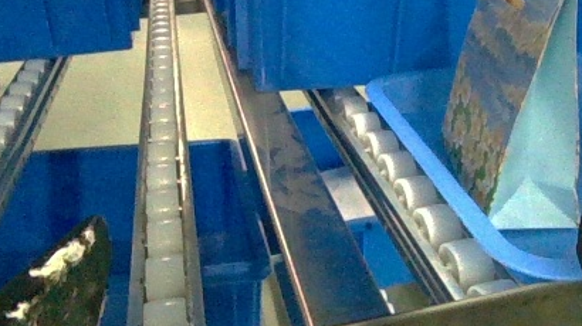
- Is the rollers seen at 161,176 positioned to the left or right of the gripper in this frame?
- left
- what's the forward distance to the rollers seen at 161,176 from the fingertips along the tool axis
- 10.3 inches
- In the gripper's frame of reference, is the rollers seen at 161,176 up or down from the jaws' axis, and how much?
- 7.5 inches down
